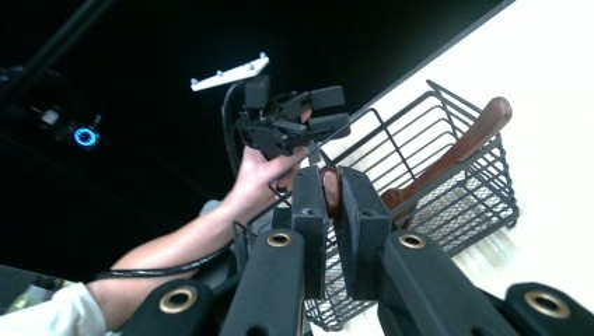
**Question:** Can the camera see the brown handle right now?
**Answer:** Yes

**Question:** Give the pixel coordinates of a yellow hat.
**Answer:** Not visible

